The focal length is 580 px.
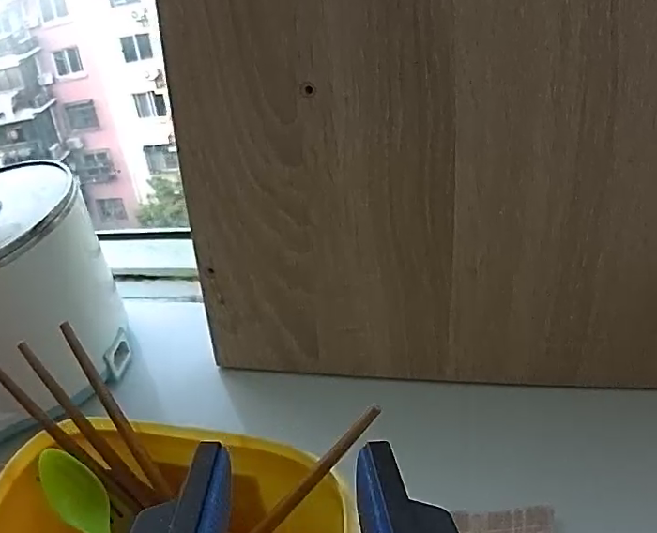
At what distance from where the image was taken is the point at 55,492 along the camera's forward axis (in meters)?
0.203

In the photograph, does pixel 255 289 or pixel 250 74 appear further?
pixel 255 289

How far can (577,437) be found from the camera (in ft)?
1.160

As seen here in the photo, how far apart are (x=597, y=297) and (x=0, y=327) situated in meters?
0.396

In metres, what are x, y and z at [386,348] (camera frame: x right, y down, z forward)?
(0.041, 0.057, 0.401)

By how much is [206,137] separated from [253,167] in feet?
0.116

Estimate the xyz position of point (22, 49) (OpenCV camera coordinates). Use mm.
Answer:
(-277, -207, 455)

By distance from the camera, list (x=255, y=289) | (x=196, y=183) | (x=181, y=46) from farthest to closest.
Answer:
1. (x=255, y=289)
2. (x=196, y=183)
3. (x=181, y=46)

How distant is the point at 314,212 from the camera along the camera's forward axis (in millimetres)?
362

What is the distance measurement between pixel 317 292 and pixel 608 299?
19.7 centimetres

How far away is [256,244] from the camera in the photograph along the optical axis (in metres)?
0.381

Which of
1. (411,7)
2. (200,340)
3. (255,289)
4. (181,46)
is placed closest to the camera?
(411,7)

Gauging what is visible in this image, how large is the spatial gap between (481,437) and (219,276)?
210 mm

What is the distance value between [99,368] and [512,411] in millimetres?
307

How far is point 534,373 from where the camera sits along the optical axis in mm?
390

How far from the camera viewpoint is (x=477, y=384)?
402 mm

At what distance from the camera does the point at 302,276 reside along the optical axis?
386 mm

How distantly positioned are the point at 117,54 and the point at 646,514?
1.738ft

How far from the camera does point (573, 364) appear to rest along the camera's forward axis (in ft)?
1.245

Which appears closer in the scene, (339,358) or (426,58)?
(426,58)

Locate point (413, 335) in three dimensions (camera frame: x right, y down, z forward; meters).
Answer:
(0.058, 0.047, 0.393)

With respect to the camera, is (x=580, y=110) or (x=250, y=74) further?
(x=250, y=74)

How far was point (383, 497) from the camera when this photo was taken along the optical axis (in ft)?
0.326
